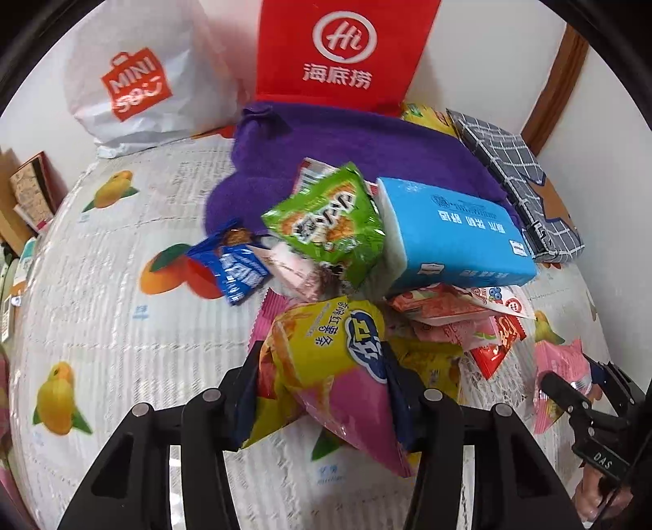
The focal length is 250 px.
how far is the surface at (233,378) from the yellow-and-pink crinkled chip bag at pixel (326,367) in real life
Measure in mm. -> approximately 35 mm
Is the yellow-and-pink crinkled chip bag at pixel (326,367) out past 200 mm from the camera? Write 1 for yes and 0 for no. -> 0
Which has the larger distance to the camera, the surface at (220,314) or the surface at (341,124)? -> the surface at (341,124)
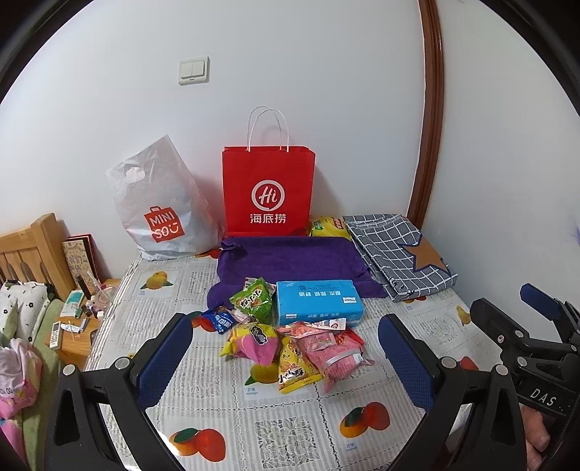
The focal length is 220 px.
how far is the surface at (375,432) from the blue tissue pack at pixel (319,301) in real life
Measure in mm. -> approximately 247 mm
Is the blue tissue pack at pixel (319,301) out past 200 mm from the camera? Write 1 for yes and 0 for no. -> 1
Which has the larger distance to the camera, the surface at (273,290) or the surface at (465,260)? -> the surface at (465,260)
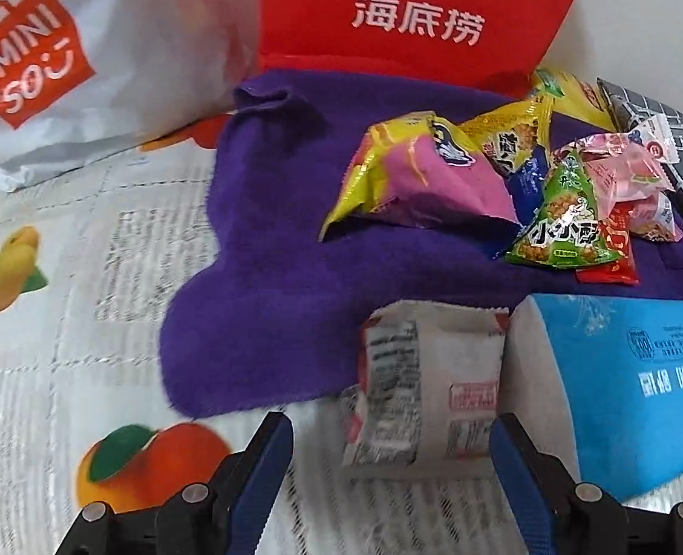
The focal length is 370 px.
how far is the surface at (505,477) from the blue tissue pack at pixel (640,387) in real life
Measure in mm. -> approximately 69 mm
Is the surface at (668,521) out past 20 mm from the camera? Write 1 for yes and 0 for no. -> 1
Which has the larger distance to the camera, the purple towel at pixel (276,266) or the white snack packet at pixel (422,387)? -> the purple towel
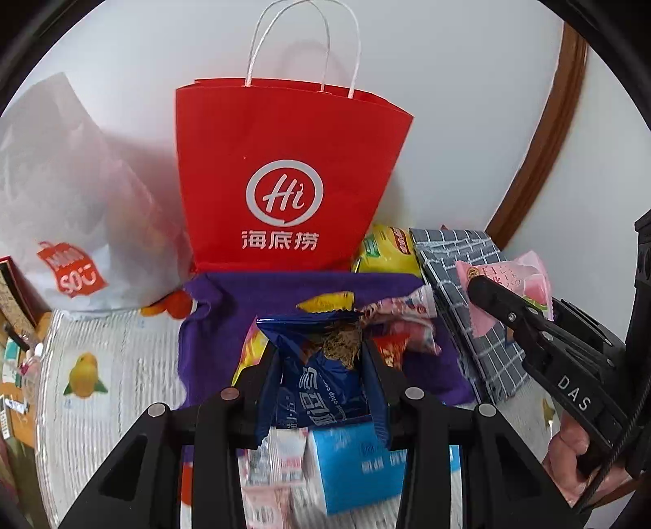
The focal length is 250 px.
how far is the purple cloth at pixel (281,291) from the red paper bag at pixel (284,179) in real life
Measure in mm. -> approximately 161 mm
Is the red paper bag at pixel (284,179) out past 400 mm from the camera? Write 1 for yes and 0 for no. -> 0
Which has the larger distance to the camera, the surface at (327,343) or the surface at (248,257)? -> the surface at (248,257)
